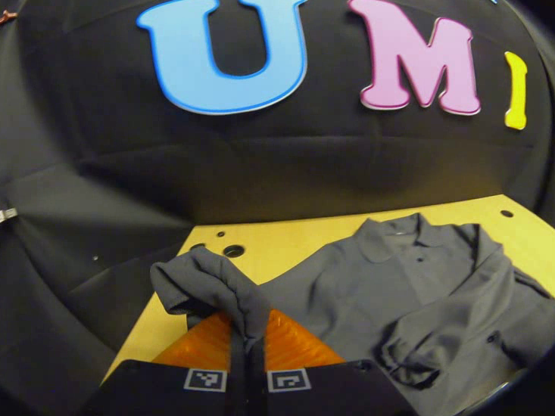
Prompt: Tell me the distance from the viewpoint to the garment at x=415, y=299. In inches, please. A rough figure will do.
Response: Around 13 inches.

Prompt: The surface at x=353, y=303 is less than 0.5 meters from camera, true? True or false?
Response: true

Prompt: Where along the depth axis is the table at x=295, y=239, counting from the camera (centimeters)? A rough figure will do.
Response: Looks like 56 centimeters.

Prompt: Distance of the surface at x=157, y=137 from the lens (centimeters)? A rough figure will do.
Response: It's about 44 centimeters away.

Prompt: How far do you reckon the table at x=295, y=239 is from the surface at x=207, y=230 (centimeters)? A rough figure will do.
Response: My estimate is 24 centimeters.

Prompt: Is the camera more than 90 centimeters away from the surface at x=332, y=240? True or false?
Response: false

